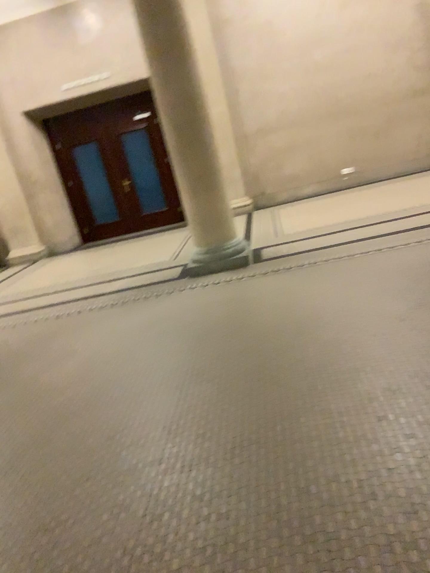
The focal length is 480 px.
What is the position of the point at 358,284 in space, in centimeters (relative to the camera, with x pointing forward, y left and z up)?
(387, -117, -3)

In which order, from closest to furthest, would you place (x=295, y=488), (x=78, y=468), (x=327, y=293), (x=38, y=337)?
(x=295, y=488) → (x=78, y=468) → (x=327, y=293) → (x=38, y=337)

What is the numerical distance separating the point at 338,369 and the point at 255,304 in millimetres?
1468

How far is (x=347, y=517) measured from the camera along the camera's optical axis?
5.55 feet

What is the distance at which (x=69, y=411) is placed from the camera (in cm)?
302

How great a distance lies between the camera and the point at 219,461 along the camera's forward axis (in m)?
2.17

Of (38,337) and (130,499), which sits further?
(38,337)

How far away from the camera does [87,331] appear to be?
4.55 metres

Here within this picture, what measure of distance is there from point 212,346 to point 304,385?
981mm

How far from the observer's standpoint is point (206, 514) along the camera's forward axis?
187 centimetres

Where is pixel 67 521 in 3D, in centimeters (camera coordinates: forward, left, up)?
(204, 63, -103)

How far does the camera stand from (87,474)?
2330 mm

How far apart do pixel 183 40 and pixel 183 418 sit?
395 cm

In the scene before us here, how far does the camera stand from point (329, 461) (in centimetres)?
198

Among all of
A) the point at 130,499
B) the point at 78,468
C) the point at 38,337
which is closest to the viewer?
the point at 130,499

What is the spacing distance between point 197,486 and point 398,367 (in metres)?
1.24

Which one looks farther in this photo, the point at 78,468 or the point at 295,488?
the point at 78,468

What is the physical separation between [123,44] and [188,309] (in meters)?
2.85

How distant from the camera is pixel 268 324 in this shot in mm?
3584

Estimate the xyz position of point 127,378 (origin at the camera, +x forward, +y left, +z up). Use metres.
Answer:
(3.29, 0.59, -0.68)

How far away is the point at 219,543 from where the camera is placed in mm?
1723

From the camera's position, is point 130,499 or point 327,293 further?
point 327,293

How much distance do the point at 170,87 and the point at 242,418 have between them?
12.3 ft
